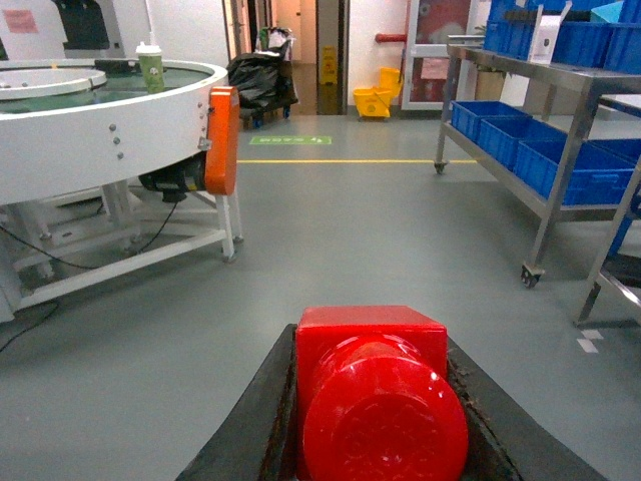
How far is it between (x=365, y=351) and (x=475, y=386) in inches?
0.81

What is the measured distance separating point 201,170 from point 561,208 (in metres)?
1.481

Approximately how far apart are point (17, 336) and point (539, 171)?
2269 millimetres

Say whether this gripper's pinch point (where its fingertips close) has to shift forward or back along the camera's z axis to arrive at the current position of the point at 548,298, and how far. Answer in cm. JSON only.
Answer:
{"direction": "forward", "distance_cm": 167.9}

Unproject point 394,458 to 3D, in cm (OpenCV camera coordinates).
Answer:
(1.1, 3.4, 6.6)

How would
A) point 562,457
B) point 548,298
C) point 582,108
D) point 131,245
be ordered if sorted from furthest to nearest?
1. point 131,245
2. point 548,298
3. point 582,108
4. point 562,457

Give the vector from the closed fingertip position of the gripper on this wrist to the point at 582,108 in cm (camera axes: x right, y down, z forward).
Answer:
(91.2, -53.3, 132.9)

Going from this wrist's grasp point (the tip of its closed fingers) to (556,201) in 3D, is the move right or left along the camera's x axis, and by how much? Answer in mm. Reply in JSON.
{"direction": "right", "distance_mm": 929}

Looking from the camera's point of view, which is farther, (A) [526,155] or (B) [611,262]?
(A) [526,155]

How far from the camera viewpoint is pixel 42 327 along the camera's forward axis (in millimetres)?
1613

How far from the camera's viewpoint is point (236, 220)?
216.8cm

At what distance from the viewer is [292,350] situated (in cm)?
7.9

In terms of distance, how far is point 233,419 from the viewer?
6.6 cm

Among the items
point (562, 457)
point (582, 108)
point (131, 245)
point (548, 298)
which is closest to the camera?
point (562, 457)

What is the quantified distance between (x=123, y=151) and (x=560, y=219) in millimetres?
1687

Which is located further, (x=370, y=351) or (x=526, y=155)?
(x=526, y=155)

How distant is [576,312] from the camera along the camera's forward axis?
160.8cm

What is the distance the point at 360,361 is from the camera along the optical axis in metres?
0.070

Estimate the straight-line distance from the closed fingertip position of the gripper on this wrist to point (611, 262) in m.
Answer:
1.727

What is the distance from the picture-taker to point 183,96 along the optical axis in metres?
1.453

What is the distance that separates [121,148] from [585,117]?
1.612 metres

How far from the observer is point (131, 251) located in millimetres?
2070

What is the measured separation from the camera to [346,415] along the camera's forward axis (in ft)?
0.213

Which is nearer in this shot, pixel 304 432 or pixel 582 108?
pixel 304 432

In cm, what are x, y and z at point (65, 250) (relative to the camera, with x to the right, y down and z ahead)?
(-118.9, -0.4, 184.2)

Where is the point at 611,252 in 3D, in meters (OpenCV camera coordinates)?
(1.029, 0.004, 1.437)
